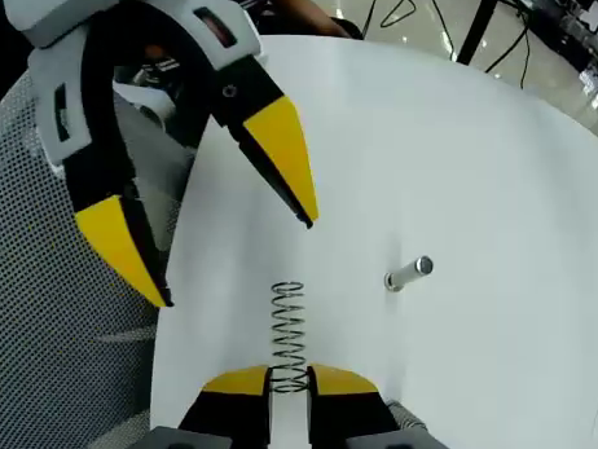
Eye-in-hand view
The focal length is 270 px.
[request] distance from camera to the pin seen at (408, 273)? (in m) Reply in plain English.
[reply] The z-distance from the camera to the pin seen at (408, 273) is 0.165 m.
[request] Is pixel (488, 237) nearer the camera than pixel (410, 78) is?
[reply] yep
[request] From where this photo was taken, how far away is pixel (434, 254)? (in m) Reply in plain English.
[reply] Along the camera's viewing axis, pixel (434, 254) is 0.213 m out.
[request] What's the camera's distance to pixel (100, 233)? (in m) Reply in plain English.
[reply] From the look of it, pixel (100, 233) is 0.083 m from the camera.
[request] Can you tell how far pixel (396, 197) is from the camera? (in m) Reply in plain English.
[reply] The camera sees pixel (396, 197) at a depth of 0.232 m.
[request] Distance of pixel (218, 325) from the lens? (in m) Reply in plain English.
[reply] In this image, the depth of pixel (218, 325) is roughly 0.193 m.
